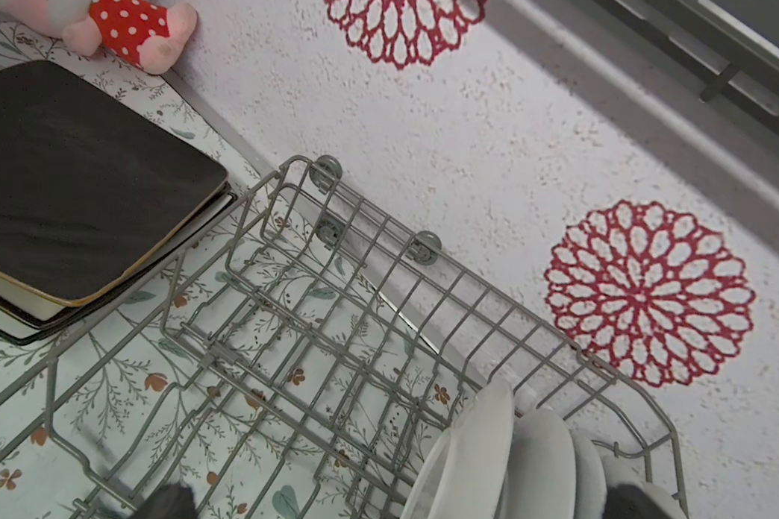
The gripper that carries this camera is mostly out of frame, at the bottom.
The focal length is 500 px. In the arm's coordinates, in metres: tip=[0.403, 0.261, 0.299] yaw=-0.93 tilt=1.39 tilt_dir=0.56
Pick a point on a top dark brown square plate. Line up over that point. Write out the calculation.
Top dark brown square plate: at (16, 164)
Going straight down, the gripper lands: below the picture
Offset right in the picture ≈ -0.222 m
Offset up in the picture ≈ 0.286 m
Picture right, in the arm's axes = (cos(yaw), sin(yaw)) = (cos(-0.93), sin(-0.93)) = (0.598, -0.802)
Picture up, in the arm's axes = (-sin(yaw), cos(yaw)) = (0.802, 0.598)
Move = offset right × picture right + offset up × picture up = -0.222 × (0.598, -0.802) + 0.286 × (0.802, 0.598) = (0.097, 0.349) m
Target = tip + move = (0.403, 0.261) + (0.097, 0.349) = (0.500, 0.610) m
Distance to move = √(0.097² + 0.349²) = 0.362 m
Lined up before the move (within 0.02 m)? 0.362 ≥ 0.02, so no
